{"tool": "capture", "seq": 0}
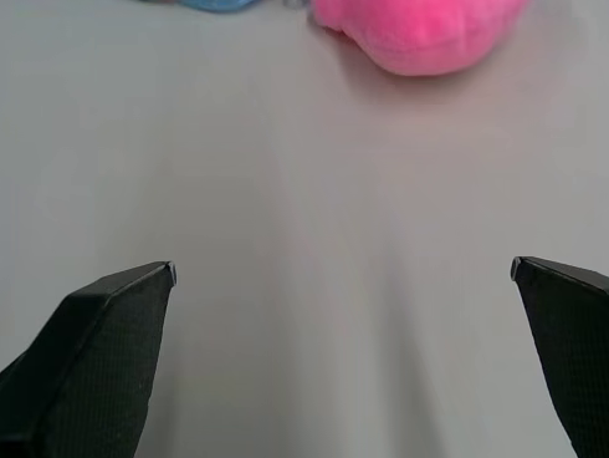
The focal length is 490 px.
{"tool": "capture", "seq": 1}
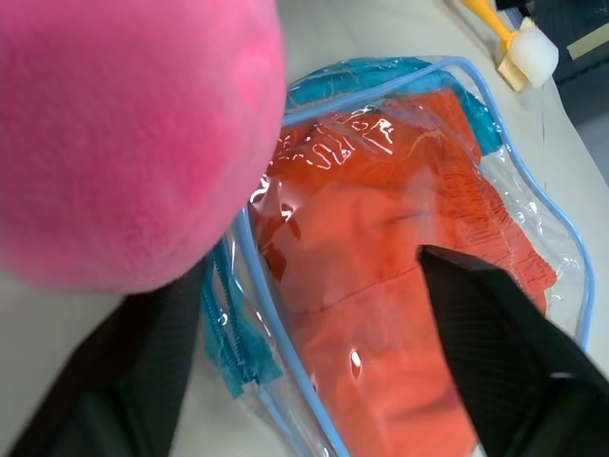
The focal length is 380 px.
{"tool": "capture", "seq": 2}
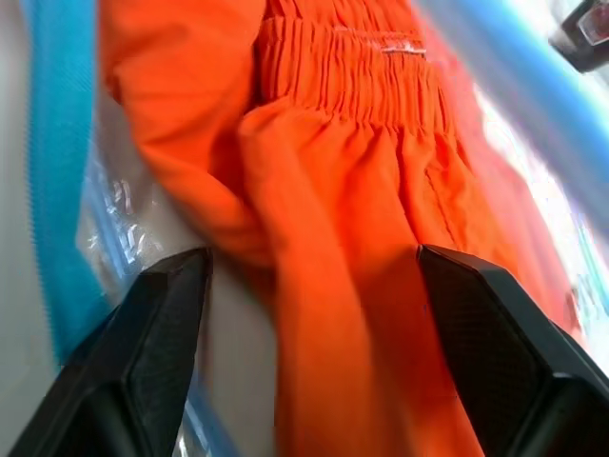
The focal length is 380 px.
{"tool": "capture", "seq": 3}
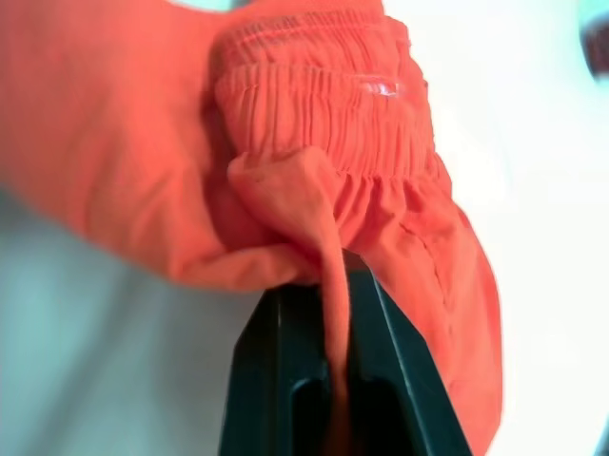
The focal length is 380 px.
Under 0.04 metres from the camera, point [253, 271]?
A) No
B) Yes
A

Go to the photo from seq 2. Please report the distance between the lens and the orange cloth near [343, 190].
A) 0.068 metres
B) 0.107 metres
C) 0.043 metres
B

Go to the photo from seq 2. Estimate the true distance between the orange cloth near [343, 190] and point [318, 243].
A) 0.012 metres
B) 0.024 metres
B

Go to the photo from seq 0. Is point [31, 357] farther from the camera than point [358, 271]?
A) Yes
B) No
B

